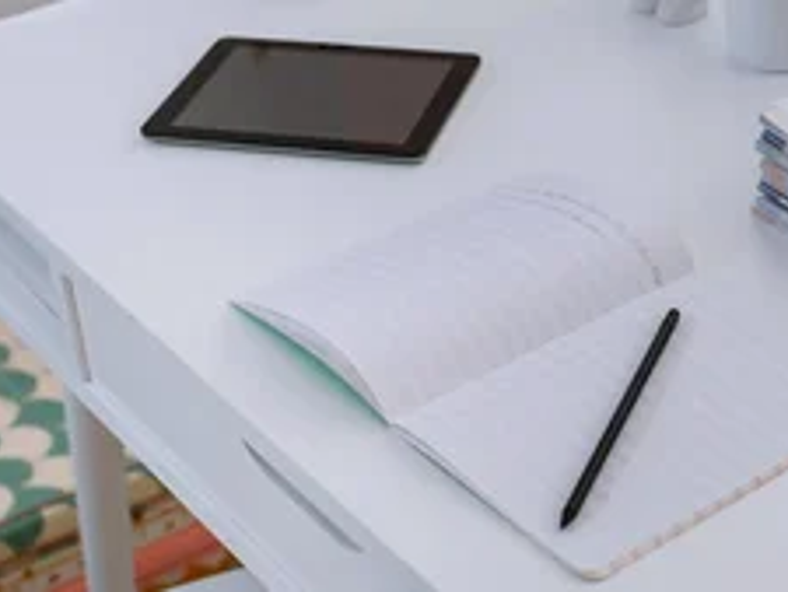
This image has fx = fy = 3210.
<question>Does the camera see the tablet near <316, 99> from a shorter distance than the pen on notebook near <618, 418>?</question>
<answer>nope</answer>
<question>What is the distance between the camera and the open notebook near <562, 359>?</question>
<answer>The depth is 142.3 centimetres.</answer>
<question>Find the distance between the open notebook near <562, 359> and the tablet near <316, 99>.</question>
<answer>Estimated: 28.8 centimetres.</answer>
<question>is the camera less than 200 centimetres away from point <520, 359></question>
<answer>yep</answer>
